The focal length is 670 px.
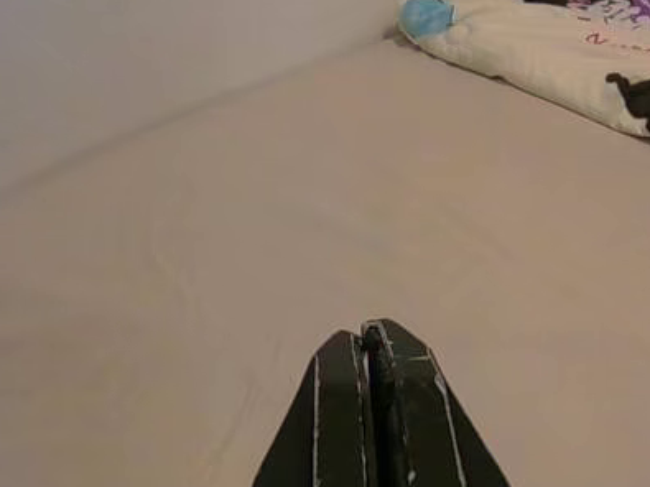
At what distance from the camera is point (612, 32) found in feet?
3.271

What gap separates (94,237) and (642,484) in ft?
1.961

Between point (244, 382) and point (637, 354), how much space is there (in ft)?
1.113

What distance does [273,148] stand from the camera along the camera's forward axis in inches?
34.25

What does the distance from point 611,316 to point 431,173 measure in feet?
0.917

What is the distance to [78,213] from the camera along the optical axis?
811 millimetres

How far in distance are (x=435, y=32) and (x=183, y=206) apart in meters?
0.500

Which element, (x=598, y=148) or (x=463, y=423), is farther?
(x=598, y=148)

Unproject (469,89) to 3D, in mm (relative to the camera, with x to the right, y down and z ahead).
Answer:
(200, -212, 957)

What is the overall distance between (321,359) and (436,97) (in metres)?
0.891

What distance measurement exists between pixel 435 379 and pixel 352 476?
0.019 meters

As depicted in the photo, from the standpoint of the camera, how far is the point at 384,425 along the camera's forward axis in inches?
3.29

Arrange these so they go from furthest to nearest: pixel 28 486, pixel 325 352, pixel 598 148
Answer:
pixel 598 148
pixel 28 486
pixel 325 352

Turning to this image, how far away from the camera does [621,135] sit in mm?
856

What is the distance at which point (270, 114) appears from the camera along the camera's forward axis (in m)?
0.934

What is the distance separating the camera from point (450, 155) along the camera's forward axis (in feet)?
2.740

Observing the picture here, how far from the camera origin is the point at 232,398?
1.909 ft

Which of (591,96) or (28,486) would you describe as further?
(591,96)

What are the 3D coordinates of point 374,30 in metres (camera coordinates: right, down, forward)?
(0.078, -0.337, 1.103)

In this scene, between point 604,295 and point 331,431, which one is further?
point 604,295

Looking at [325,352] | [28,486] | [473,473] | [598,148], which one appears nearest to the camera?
[473,473]

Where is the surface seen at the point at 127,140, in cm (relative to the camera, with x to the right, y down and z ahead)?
(-26.4, -13.7, 91.8)

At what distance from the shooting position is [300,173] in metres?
0.826
